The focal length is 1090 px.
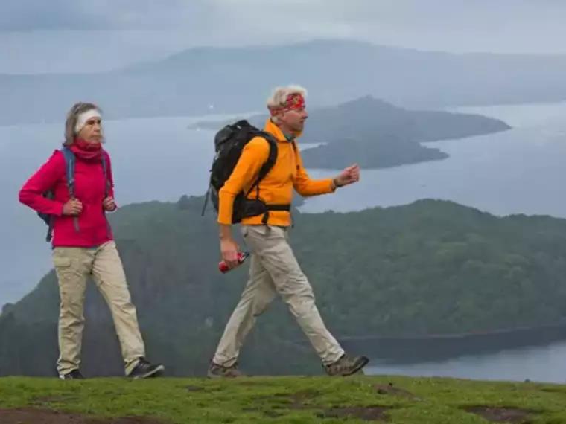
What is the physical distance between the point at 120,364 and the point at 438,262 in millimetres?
47091

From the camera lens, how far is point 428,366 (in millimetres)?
45060

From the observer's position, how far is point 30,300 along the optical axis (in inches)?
1815

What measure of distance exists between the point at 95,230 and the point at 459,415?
3.77m

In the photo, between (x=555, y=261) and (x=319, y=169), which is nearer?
(x=319, y=169)

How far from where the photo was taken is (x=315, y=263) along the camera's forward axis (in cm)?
6325

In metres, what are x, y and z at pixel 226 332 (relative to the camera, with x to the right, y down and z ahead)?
(-0.53, 1.11, 10.02)

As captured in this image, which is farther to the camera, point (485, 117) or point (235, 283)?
point (485, 117)

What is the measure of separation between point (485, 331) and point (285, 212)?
4941 centimetres

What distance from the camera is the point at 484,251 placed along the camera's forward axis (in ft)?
226

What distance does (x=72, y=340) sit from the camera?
9821 mm

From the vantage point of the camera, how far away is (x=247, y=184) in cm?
932

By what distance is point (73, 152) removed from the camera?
949cm

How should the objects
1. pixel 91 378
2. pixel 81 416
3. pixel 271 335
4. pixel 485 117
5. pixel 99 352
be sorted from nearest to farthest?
pixel 81 416, pixel 91 378, pixel 99 352, pixel 271 335, pixel 485 117

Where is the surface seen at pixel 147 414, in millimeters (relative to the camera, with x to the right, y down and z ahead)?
(-918, 1378, 7368)

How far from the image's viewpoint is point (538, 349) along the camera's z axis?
52.1 meters

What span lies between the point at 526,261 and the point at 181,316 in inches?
1043

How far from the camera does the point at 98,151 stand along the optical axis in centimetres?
958

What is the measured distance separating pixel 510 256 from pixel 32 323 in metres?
38.8

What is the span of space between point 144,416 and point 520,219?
6149 centimetres

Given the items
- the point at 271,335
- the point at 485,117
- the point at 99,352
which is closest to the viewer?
the point at 99,352

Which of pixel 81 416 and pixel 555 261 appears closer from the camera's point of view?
pixel 81 416

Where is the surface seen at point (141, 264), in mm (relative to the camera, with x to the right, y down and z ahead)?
(-6711, 2496, 51596)
